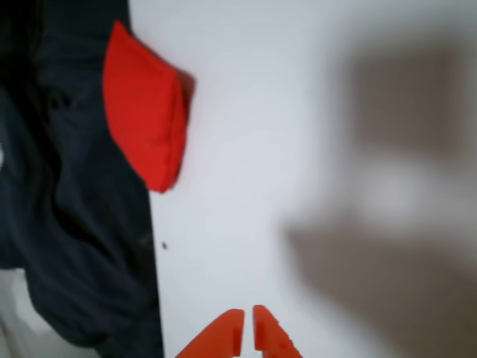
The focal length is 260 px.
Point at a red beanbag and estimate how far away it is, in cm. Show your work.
Position in the image: (144, 104)
Edge pixels: (136, 40), (156, 190)
Apparent size = √((156 − 136)² + (190 − 40)²) = 151 px
Real size ≈ 10.8 cm
Depth = focal length × real size / apparent size = 260 × 10.8 / 151 = 18.6 cm
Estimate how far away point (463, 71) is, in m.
0.083
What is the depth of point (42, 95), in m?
0.364
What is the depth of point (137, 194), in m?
0.356
